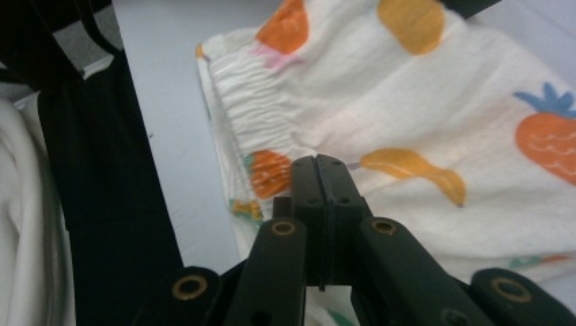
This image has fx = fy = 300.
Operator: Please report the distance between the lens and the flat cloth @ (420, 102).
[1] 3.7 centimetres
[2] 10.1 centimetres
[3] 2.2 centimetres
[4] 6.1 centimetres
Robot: 2
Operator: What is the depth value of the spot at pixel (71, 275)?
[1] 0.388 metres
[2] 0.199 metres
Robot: 2
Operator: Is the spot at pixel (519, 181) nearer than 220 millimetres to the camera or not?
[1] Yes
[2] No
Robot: 1
